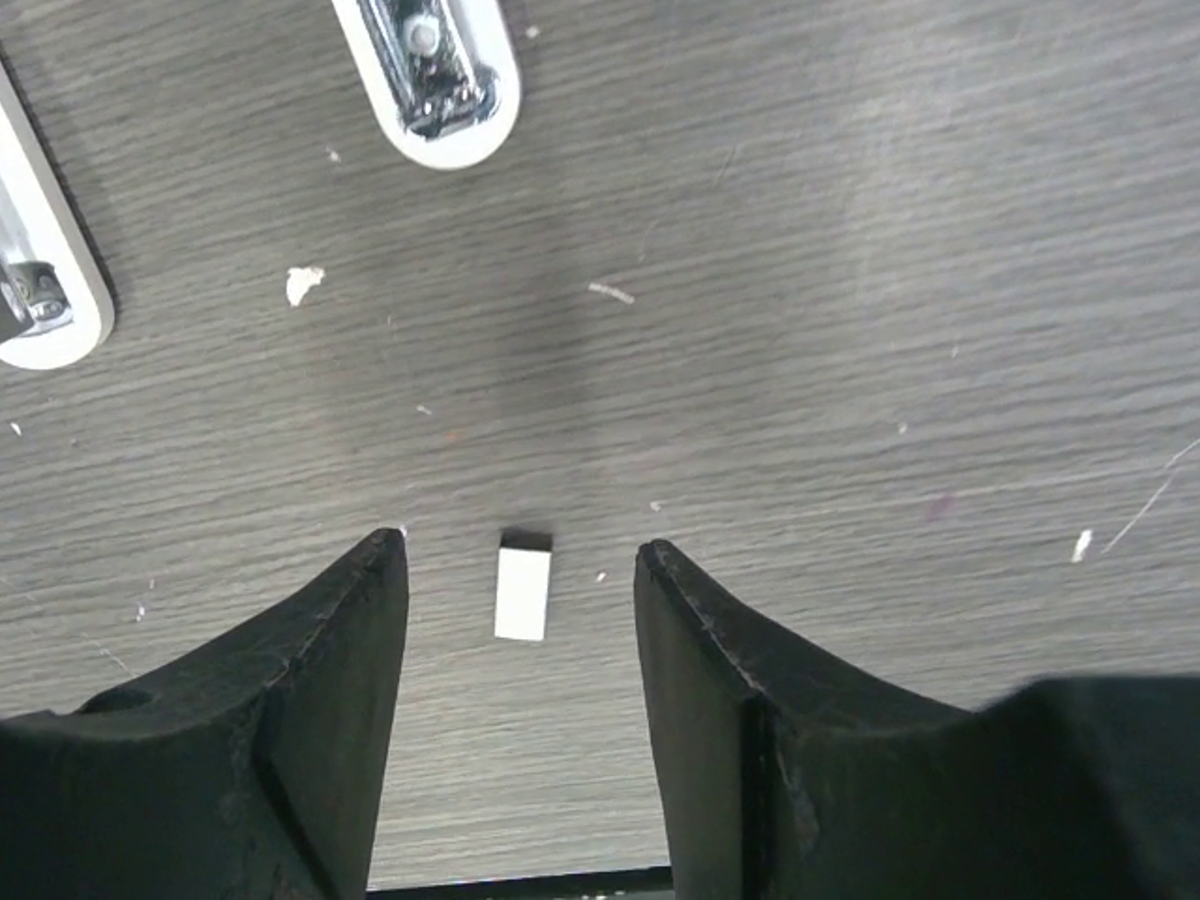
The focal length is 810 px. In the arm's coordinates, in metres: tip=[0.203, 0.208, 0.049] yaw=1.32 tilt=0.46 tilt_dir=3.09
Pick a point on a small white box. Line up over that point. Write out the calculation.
Small white box: at (520, 563)
Spot straight below the gripper: (539, 466)
Error right in the picture: about -0.004 m
Error up in the picture: about -0.024 m
Picture right, in the arm's axes = (cos(yaw), sin(yaw)) = (cos(1.32), sin(1.32)) = (0.248, 0.969)
Picture up, in the arm's axes = (-sin(yaw), cos(yaw)) = (-0.969, 0.248)
Move = error right * picture right + error up * picture up = -0.004 * (0.248, 0.969) + (-0.024) * (-0.969, 0.248) = (0.022, -0.010) m
Target = tip + move = (0.203, 0.208) + (0.022, -0.010) = (0.225, 0.198) m
Length of the move = sqrt(0.022^2 + (-0.010)^2) = 0.024 m
Already lined up (within 0.02 m)? 0.024 >= 0.02, so no
